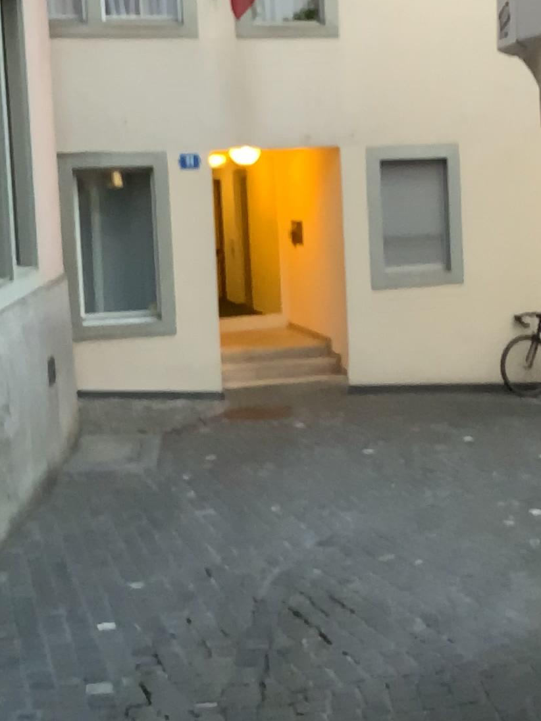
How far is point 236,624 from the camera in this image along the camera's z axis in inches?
177

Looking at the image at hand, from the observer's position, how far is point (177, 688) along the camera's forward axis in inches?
152

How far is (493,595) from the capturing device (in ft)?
15.2

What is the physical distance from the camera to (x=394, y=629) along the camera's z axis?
14.1ft
